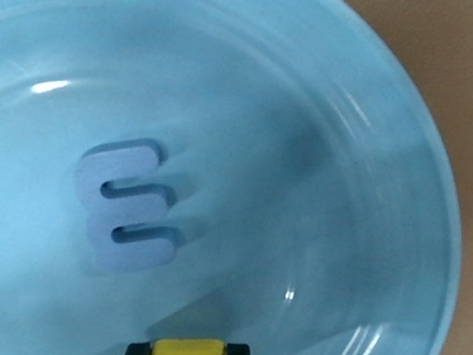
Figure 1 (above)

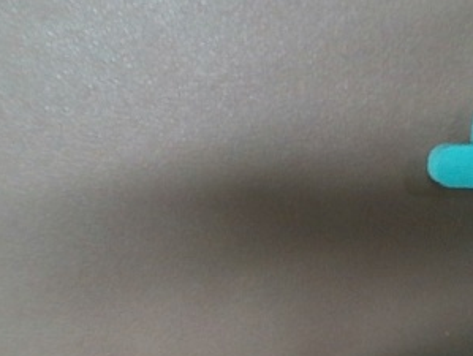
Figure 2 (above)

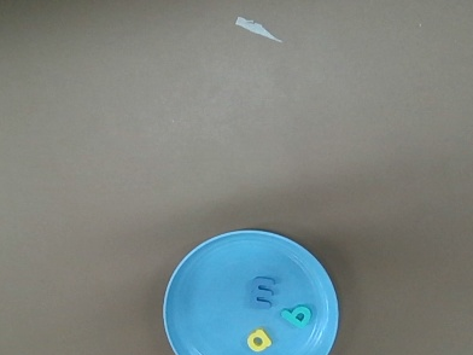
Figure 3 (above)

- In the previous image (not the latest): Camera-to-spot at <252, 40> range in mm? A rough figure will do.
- 141 millimeters
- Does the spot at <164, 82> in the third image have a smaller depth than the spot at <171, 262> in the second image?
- no
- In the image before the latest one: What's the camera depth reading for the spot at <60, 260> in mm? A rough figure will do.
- 148 millimeters
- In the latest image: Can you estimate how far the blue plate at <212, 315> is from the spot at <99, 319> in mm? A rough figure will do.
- 138 millimeters
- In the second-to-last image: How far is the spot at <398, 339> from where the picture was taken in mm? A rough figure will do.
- 147 millimeters
